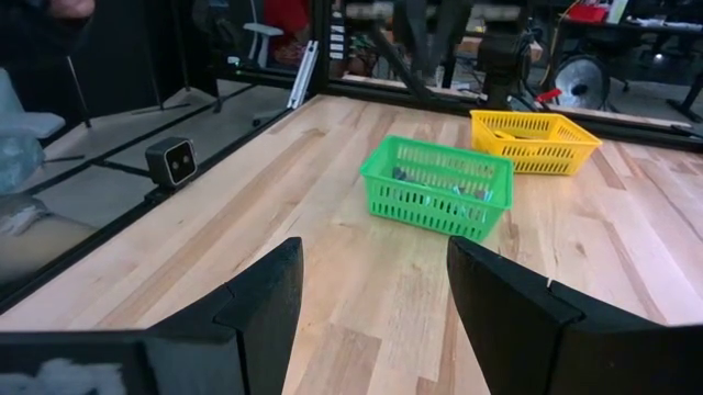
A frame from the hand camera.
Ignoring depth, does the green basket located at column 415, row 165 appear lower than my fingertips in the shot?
no

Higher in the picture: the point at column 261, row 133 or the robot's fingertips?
the point at column 261, row 133

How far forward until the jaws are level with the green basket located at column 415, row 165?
34.5 centimetres

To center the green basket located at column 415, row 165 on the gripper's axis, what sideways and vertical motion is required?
7.2 centimetres right, then 6.5 centimetres down

